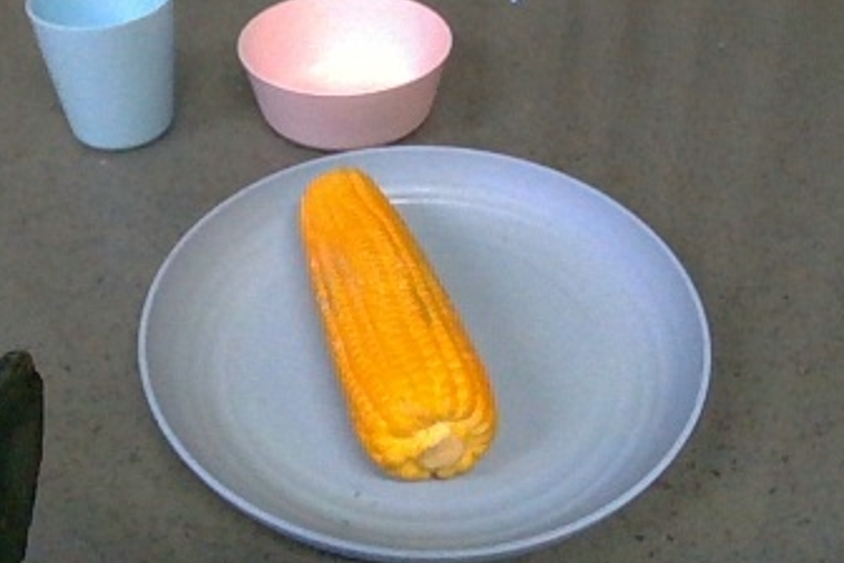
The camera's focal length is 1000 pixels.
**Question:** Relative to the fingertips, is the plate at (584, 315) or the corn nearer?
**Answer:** The corn.

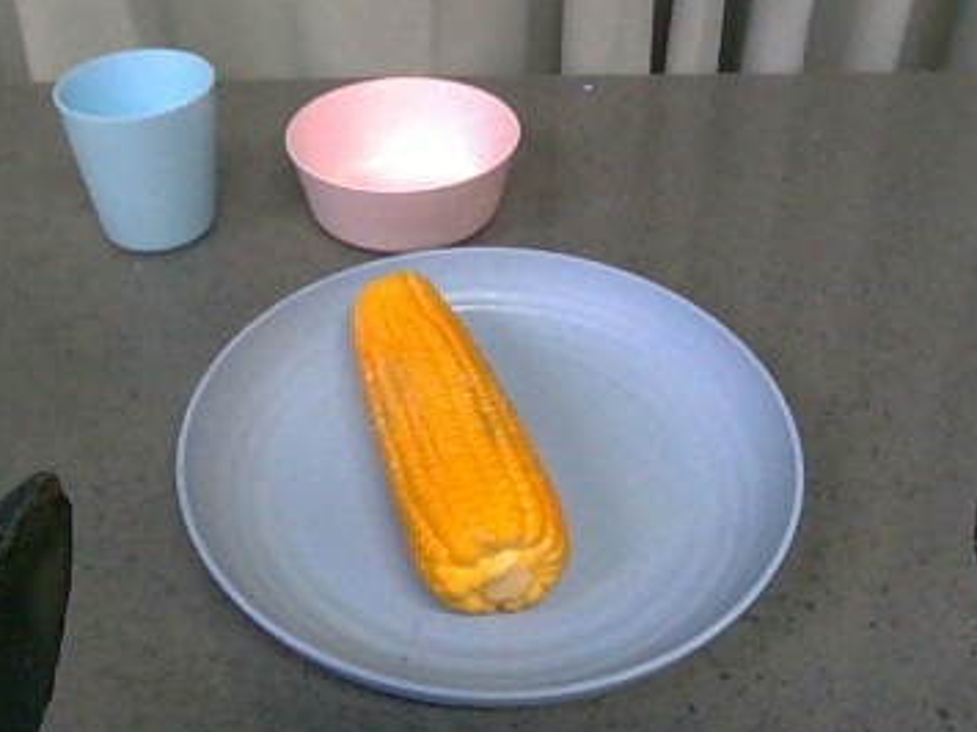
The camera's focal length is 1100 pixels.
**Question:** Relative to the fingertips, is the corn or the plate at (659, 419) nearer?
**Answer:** The corn.

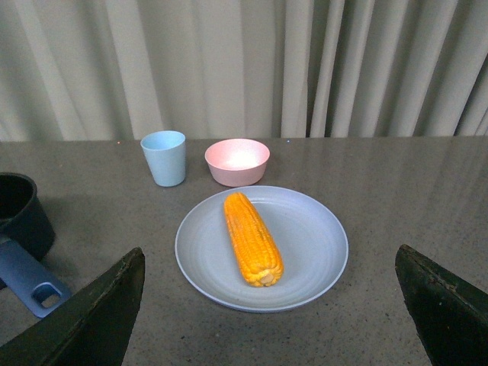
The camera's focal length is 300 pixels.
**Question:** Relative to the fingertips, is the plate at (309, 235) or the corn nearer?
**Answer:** The corn.

